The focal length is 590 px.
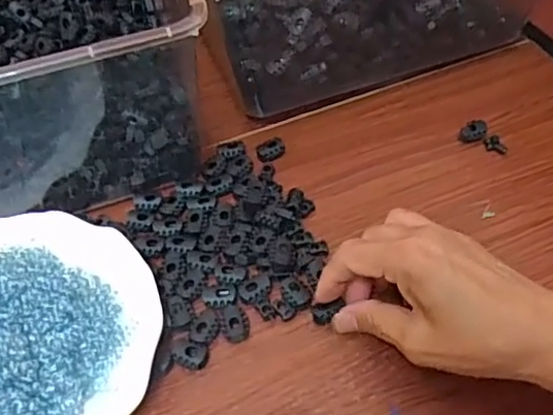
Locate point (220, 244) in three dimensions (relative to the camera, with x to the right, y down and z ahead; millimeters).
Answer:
(-39, 25, 406)

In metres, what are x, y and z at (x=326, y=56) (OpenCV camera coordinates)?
(0.038, -0.114, 0.444)

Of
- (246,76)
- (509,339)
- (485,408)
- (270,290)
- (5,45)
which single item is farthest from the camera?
(5,45)

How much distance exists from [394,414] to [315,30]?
268mm

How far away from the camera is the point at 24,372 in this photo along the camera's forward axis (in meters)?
0.329

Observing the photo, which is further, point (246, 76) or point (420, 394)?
point (246, 76)

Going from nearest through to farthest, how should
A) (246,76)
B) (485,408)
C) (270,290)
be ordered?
(485,408), (270,290), (246,76)

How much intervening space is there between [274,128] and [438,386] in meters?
0.234

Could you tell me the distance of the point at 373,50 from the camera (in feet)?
1.520

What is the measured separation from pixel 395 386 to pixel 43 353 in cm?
20.4

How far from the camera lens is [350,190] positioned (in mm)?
439

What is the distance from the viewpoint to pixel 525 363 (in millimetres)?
292

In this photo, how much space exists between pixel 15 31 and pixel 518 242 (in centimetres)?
44.2

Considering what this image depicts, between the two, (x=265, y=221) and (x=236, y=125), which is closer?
(x=265, y=221)

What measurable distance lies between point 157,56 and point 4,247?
0.625 feet

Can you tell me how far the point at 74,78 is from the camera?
47.1cm

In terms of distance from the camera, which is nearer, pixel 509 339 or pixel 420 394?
pixel 509 339

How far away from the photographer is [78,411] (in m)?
0.330

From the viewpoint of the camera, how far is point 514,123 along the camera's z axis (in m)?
0.466

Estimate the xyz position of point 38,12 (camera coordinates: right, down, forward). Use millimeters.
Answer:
(-207, -170, 514)

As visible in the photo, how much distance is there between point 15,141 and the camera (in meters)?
0.471

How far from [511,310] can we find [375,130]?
0.217 m

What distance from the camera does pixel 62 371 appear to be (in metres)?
0.337
